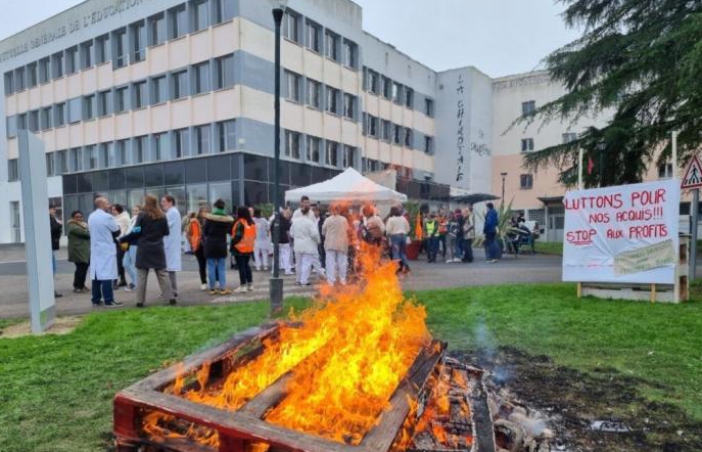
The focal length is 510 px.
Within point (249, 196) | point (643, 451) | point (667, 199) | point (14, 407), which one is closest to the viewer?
point (643, 451)

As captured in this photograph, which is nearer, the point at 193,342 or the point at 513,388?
the point at 513,388

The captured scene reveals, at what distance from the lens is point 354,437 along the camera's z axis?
2.70m

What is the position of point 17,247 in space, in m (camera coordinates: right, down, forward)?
(-21.98, 1.45, 33.32)

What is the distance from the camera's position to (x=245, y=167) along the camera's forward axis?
85.6ft

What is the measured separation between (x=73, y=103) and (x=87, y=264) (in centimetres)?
2733

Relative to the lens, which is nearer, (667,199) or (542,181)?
(667,199)

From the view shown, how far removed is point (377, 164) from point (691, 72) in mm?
27925

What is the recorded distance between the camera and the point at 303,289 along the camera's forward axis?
36.7 feet

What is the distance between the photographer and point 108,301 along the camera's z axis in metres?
9.45

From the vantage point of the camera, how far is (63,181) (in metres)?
33.9

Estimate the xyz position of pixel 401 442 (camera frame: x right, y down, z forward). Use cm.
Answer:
(26, 111, 261)

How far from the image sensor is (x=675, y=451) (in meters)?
3.35

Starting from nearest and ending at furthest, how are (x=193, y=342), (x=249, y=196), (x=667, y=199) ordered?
(x=193, y=342) < (x=667, y=199) < (x=249, y=196)

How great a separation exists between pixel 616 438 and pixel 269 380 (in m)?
2.48

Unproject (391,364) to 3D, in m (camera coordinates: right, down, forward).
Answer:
(0.28, 0.95, 3.47)

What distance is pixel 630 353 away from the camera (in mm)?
5655

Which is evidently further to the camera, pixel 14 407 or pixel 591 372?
pixel 591 372

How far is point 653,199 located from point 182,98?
25.7 metres

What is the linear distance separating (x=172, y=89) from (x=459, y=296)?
24.8 meters

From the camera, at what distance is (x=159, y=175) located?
96.2ft

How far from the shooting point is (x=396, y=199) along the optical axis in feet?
56.5

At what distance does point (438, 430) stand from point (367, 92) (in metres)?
35.2
